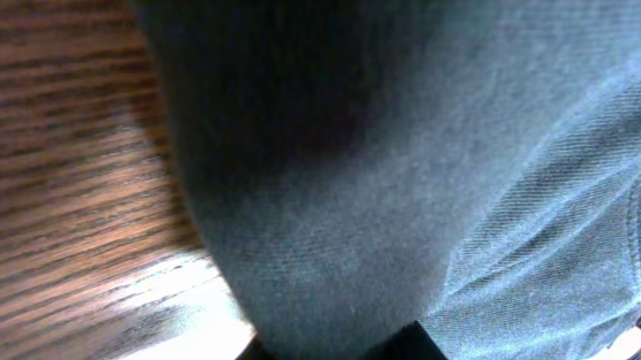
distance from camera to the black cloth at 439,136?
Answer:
around 6.6 cm
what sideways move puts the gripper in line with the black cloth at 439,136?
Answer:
1.7 cm right
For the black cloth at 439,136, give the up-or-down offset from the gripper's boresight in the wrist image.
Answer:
4.9 cm up
